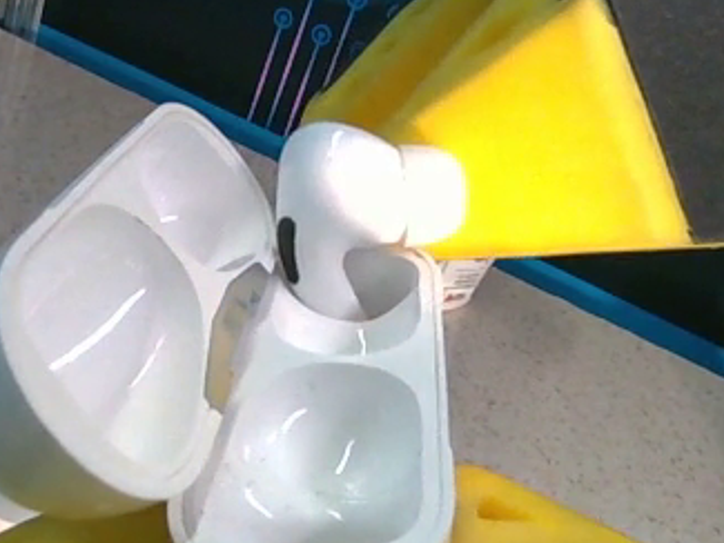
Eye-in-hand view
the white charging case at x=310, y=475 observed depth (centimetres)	7
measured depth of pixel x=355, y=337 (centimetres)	9
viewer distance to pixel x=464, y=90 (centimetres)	11
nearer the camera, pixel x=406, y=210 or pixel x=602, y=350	pixel x=406, y=210
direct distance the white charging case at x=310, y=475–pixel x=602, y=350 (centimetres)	55
